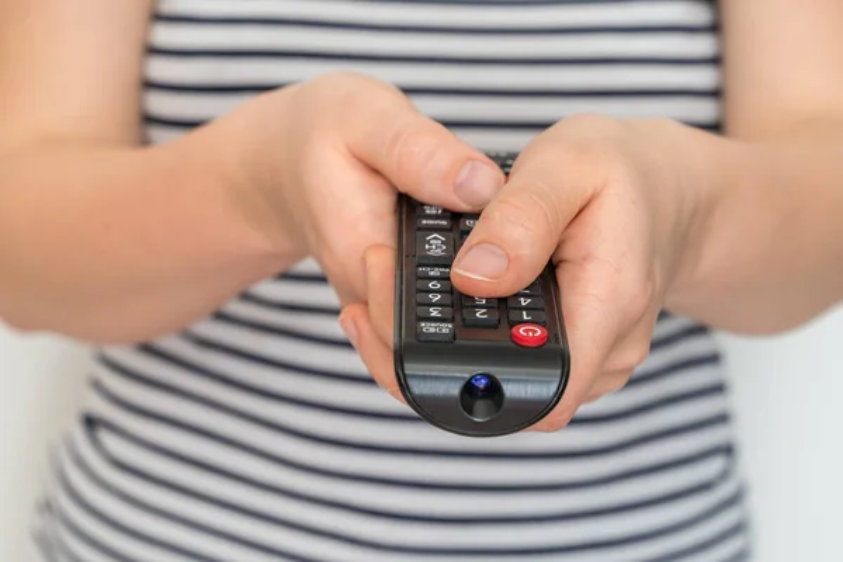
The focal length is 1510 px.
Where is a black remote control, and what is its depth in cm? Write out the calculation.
Location: (471, 333)
Edge pixels: (403, 195), (519, 429)
Apparent size = √((519 − 403)² + (429 − 195)²) = 261 px
Physical size ≈ 7.2 cm
Depth = focal length × physical size ÷ apparent size = 1510 × 7.2 ÷ 261 = 41.7 cm
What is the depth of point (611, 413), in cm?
62.1
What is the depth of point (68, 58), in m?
0.62
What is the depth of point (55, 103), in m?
0.61
